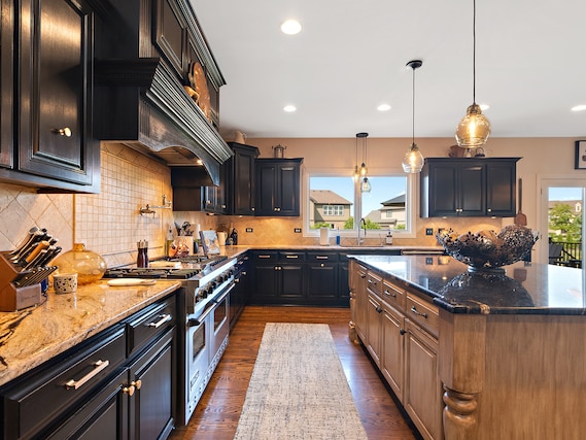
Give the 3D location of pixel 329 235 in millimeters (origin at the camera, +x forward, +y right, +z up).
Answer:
(5648, 625, -271)

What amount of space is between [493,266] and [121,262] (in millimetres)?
2541

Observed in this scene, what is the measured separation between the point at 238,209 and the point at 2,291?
13.1ft

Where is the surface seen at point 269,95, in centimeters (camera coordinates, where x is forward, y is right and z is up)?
(386, -29, 151)

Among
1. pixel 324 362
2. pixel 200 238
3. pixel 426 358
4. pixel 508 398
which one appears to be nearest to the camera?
pixel 508 398

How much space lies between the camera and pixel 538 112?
451 cm

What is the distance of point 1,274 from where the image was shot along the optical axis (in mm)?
1135

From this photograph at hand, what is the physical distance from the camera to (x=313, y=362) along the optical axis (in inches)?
113

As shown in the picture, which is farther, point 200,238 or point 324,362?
point 200,238

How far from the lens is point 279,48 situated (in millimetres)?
2841

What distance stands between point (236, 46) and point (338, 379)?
2.94m

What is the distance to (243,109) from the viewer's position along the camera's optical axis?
4342 millimetres

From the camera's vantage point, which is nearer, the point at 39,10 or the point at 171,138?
the point at 39,10

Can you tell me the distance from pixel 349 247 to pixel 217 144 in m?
2.89

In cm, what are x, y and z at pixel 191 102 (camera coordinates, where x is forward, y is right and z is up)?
(204, -66, 76)

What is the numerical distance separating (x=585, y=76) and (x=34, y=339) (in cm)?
494

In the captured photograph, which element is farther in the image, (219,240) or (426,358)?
(219,240)

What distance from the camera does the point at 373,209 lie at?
5795 millimetres

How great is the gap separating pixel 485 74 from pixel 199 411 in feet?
13.1

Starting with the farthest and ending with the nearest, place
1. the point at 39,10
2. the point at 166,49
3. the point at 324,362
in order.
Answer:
the point at 324,362 > the point at 166,49 > the point at 39,10

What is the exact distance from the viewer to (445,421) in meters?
1.39

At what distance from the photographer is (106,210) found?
7.06ft

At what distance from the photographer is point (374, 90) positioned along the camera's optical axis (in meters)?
3.71
